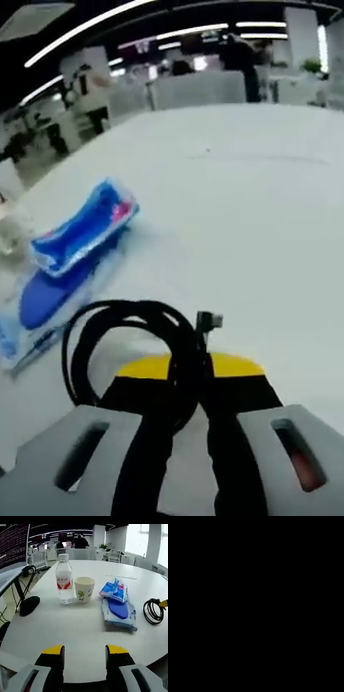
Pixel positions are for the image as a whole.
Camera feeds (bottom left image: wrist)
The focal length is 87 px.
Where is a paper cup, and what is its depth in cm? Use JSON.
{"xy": [84, 589], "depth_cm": 27.9}
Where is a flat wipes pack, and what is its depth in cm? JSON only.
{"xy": [118, 612], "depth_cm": 27.5}
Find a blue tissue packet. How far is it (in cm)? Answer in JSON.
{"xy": [115, 591], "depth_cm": 31.8}
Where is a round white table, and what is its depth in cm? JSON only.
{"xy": [74, 633], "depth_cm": 22.8}
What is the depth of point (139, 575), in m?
0.70
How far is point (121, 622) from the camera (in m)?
0.22
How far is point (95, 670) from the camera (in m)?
0.15
